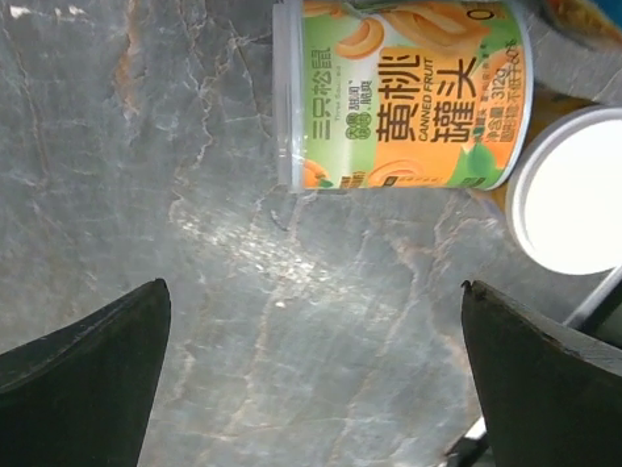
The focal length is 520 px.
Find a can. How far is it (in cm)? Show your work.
Location: (406, 95)
Edge pixels: (274, 92), (531, 92)
Size in the image = 531 − 274 = 257 px
Physical size ≈ 8.8 cm
Distance = focal length × physical size ÷ size in the image = 520 × 8.8 ÷ 257 = 17.8 cm
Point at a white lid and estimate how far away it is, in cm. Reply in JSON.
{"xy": [597, 184], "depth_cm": 18.8}
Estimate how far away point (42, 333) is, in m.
0.286
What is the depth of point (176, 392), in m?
0.307
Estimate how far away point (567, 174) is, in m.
0.186
